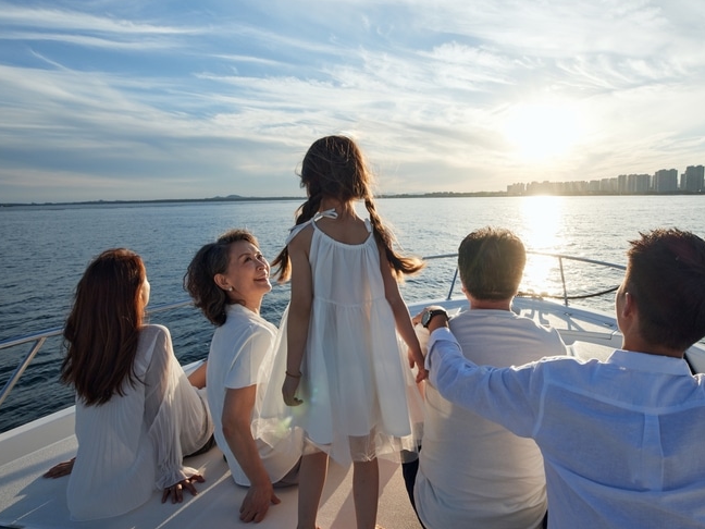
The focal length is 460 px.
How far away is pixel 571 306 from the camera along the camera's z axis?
5.04 m

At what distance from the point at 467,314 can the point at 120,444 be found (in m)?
1.63

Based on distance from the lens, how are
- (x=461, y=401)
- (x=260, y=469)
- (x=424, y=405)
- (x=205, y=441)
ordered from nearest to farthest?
(x=461, y=401)
(x=424, y=405)
(x=260, y=469)
(x=205, y=441)

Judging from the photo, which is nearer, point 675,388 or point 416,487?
point 675,388

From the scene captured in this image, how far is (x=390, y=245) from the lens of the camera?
1781mm

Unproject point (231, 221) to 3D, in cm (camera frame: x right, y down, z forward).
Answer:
(-1246, -459, 5183)

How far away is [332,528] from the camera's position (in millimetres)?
1967

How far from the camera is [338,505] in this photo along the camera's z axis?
83.8 inches

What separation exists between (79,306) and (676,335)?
6.91ft

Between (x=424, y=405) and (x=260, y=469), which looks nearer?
(x=424, y=405)

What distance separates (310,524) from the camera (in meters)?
1.83

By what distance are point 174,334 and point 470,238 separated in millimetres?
10414

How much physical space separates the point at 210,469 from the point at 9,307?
45.7 ft

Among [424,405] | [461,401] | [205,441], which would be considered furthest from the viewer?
[205,441]

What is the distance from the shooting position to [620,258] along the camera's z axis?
17934mm

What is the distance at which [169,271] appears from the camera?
18.3 meters

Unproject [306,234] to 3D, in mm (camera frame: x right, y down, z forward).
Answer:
(-150, -106, 1674)

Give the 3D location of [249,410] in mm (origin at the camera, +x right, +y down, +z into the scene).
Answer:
(-417, 625, 2043)

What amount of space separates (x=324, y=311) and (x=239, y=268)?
0.71 m

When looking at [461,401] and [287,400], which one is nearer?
[461,401]

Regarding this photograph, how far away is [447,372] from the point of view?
47.3 inches

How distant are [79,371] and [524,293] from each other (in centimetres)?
425

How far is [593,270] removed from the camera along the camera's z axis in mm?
14879
